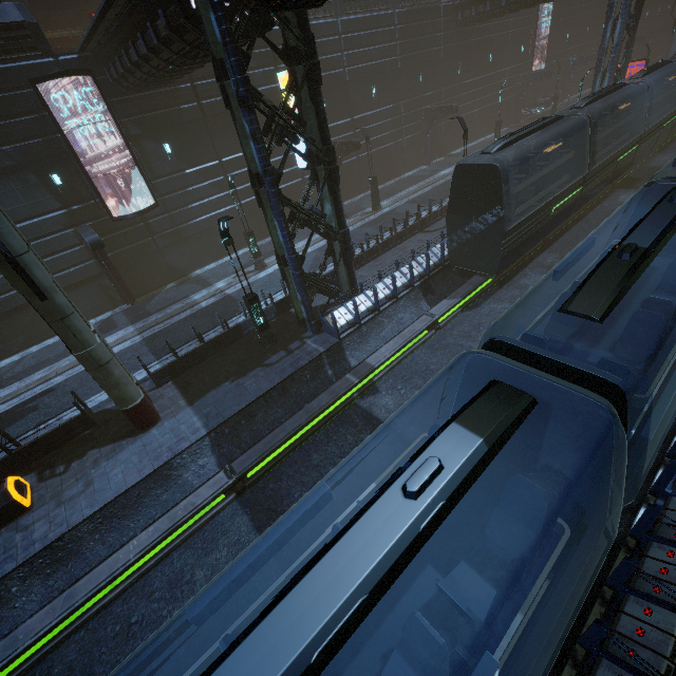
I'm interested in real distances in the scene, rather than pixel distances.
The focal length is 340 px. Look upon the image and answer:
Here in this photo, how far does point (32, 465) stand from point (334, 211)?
46.8 feet

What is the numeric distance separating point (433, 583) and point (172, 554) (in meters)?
8.35

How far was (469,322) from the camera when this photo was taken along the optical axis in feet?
49.2

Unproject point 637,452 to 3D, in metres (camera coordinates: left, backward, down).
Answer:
(-5.41, -6.10, 2.07)

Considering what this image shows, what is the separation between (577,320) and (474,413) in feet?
14.7

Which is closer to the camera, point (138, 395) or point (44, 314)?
point (44, 314)

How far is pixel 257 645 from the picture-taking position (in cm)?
258

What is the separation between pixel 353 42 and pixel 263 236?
15.7 metres

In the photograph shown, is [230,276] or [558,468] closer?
[558,468]

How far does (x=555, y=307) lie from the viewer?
23.0 feet

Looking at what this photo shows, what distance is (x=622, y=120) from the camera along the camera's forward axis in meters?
18.9

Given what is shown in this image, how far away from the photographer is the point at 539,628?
14.9ft

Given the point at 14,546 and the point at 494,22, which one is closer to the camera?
the point at 14,546

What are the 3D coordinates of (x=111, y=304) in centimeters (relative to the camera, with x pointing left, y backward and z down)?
(1420, -2119, -209)

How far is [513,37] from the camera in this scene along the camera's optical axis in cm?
3666

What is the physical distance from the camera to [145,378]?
14.6 metres

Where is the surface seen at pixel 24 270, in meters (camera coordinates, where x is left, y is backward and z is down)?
(7.75, -8.36, -1.66)

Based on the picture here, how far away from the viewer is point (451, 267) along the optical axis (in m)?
16.9

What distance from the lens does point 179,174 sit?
20891 mm

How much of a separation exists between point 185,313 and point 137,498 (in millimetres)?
10800

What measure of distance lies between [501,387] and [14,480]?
1396 cm

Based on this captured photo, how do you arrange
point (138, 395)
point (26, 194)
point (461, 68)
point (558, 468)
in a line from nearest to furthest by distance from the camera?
1. point (558, 468)
2. point (138, 395)
3. point (26, 194)
4. point (461, 68)

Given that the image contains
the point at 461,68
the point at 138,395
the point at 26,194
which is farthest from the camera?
the point at 461,68
